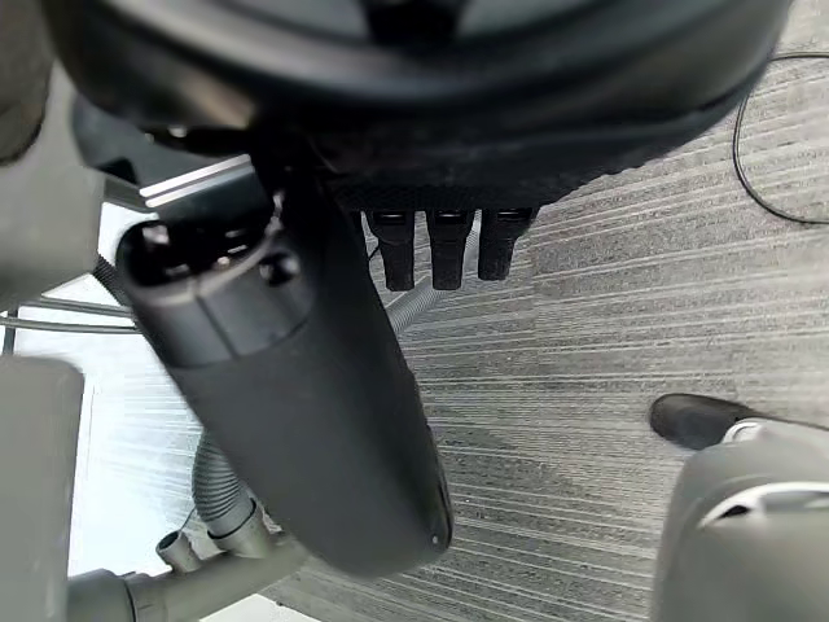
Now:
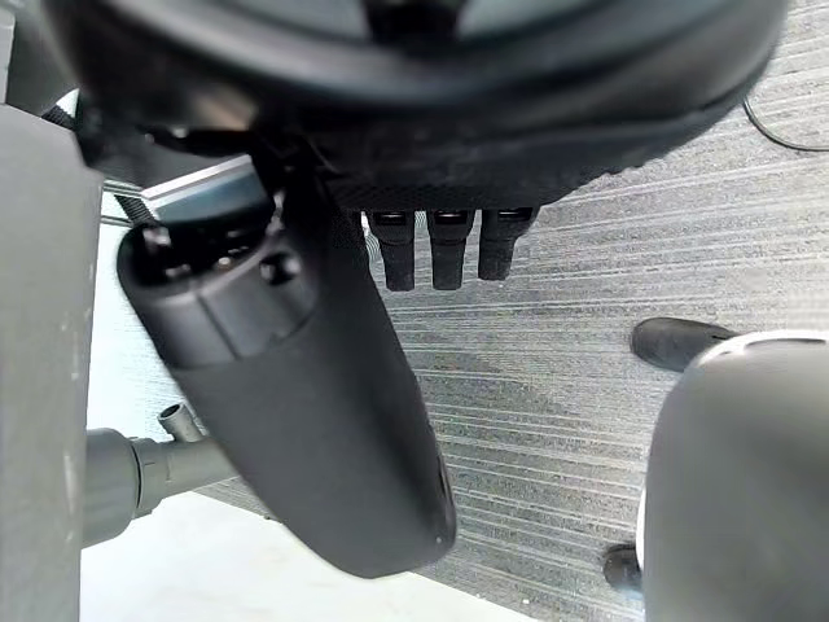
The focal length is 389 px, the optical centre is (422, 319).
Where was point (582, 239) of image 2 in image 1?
[587, 311]
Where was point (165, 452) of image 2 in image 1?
[162, 590]
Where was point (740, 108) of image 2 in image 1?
[737, 181]
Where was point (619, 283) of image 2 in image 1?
[631, 357]
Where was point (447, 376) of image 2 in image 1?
[460, 452]
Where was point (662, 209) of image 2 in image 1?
[667, 282]
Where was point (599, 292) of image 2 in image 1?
[610, 366]
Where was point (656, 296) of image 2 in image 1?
[670, 371]
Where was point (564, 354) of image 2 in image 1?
[580, 431]
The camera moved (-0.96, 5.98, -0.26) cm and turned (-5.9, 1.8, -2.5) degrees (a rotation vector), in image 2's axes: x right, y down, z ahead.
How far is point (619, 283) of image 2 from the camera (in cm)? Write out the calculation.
Match in image 1: (631, 357)
Lens distortion: small
With the camera's turn undone = (631, 357) rotated by (5.9, -1.8, 2.5) degrees = (613, 325)
Parallax in y = 325 - 283 = 42 px
Pixels from centre = 325 - 319 = 6 px
Depth = (focal length * move down - pixels from centre * move ahead) / parallax = (389 * 5.98 - 6 * (-0.26)) / 42 = (2326.22 - (-1.56)) / 42 = 2327.78 / 42 = 55.4 cm
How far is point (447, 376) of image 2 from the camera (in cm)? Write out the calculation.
Match in image 1: (460, 452)
Lens distortion: small
With the camera's turn undone = (460, 452) rotated by (5.9, -1.8, 2.5) degrees = (442, 410)
Parallax in y = 410 - 376 = 34 px
Pixels from centre = 410 - 319 = 91 px
Depth = (focal length * move down - pixels from centre * move ahead) / parallax = (389 * 5.98 - 91 * (-0.26)) / 34 = (2326.22 - (-23.66)) / 34 = 2349.88 / 34 = 69.1 cm
